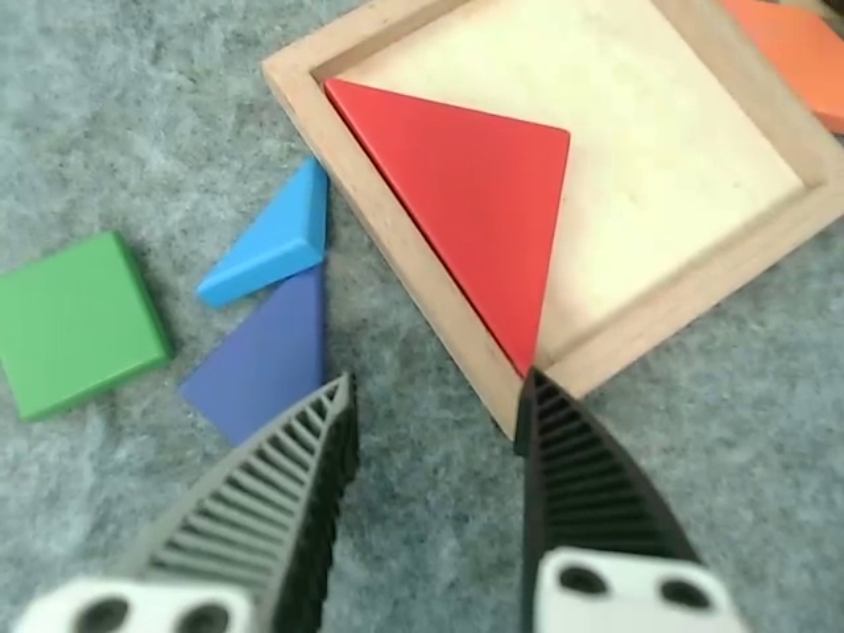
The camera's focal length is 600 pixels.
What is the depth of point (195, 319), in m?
0.158
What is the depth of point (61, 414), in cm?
15.0
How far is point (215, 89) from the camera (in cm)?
16.9
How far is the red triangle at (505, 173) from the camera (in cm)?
16.9
